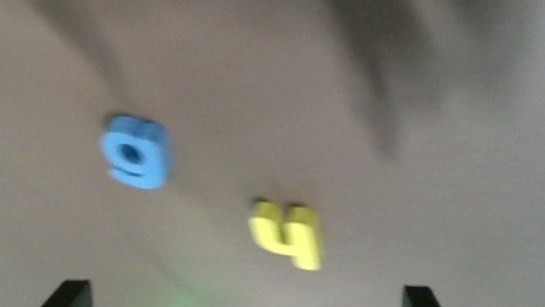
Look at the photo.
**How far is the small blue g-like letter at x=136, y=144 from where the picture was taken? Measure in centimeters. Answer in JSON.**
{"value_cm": 20.2}

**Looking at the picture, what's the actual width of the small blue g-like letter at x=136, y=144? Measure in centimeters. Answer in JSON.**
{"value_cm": 2.7}

